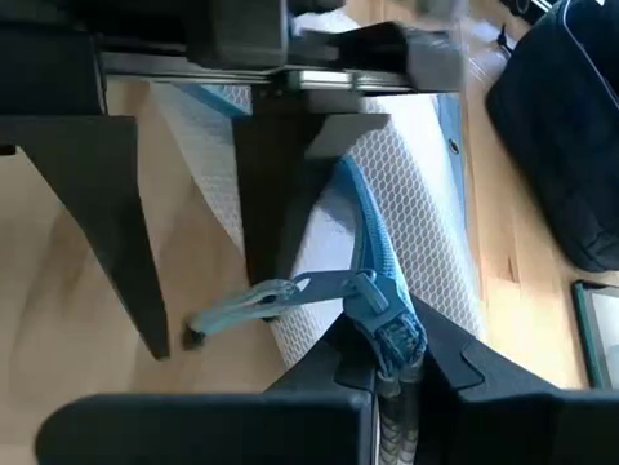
### What's the camera depth reading for the spot at (281, 120)?
5.3 inches

### What's the camera depth reading for the spot at (290, 206)?
5.3 inches

### What's the camera depth reading for the spot at (397, 331)?
2.9 inches

### What's the camera depth reading for the spot at (351, 302)?
3.2 inches

### What's the camera depth reading for the spot at (40, 111)?
3.3 inches

### What's the camera depth reading for the spot at (491, 154)?
14.1 inches

### How far back from the lens is the spot at (615, 222)?
12.8 inches

